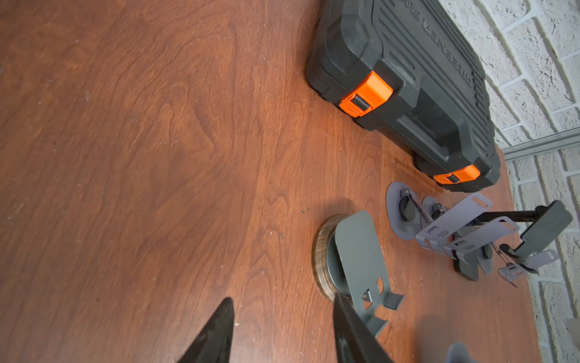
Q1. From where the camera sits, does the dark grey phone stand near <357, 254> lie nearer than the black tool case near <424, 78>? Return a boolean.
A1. true

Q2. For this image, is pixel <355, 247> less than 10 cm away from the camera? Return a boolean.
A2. false

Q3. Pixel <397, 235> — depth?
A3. It's about 29.1 cm away.

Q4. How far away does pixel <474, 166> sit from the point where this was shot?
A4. 31.8 cm.

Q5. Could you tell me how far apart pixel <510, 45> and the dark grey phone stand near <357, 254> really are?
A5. That's roughly 56.7 cm.

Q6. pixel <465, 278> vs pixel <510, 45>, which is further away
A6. Pixel <510, 45> is deeper.

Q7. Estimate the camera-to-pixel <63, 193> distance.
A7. Approximately 13.4 cm.

